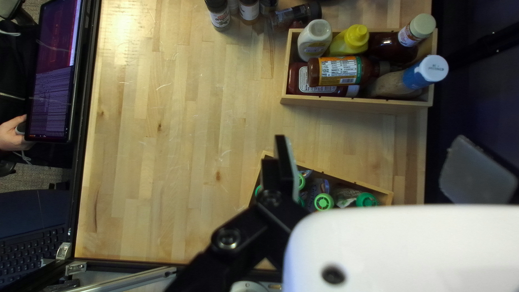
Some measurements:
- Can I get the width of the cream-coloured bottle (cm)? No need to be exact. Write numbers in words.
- Six centimetres.
